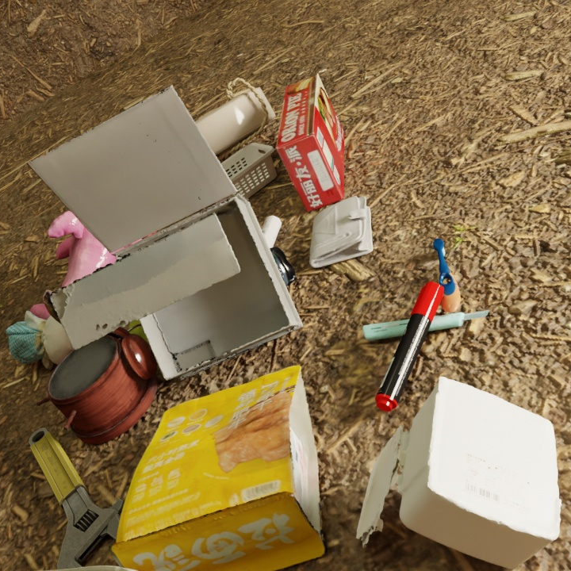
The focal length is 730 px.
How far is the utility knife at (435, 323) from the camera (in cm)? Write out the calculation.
Edges: (363, 334), (487, 315)
Physical span across the view ≈ 12.6 cm
Span in the image = √((487 - 363)² + (334 - 315)²) = 125 px
Distance = focal length × physical span / span in the image = 730 × 12.6 / 125 = 73.6 cm
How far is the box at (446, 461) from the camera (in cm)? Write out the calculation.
Edges: (362, 505), (561, 505)
Physical span across the view ≈ 14.8 cm
Span in the image = 561 - 362 = 199 px
Distance = focal length × physical span / span in the image = 730 × 14.8 / 199 = 54.3 cm
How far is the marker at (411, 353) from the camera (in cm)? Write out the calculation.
Edges: (436, 283), (382, 410)
Physical span across the view ≈ 13.3 cm
Span in the image = √((436 - 382)² + (410 - 283)²) = 138 px
Distance = focal length × physical span / span in the image = 730 × 13.3 / 138 = 70.4 cm
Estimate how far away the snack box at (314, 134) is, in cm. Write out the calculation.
Edges: (288, 85), (339, 201)
Physical span across the view ≈ 19.1 cm
Span in the image = √((339 - 288)² + (201 - 85)²) = 127 px
Distance = focal length × physical span / span in the image = 730 × 19.1 / 127 = 109.8 cm
